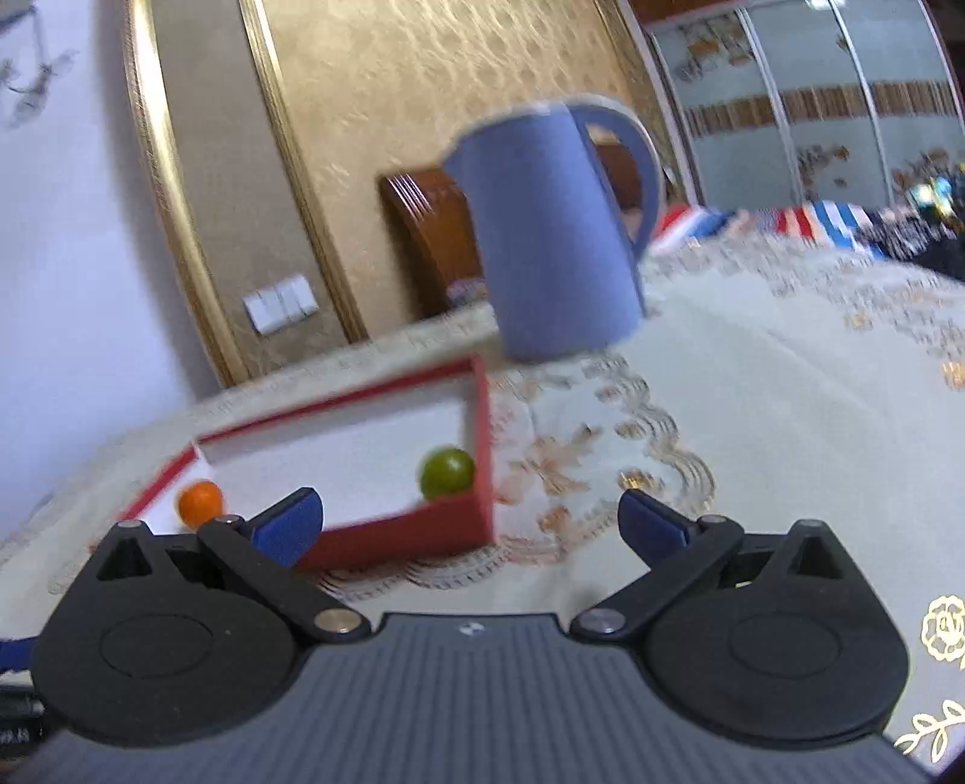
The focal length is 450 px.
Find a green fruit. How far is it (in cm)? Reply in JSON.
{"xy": [447, 472], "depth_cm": 23.6}
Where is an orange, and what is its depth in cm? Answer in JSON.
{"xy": [201, 504], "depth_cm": 29.6}
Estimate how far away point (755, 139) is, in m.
2.460
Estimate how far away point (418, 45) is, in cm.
130.2
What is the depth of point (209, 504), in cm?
30.0
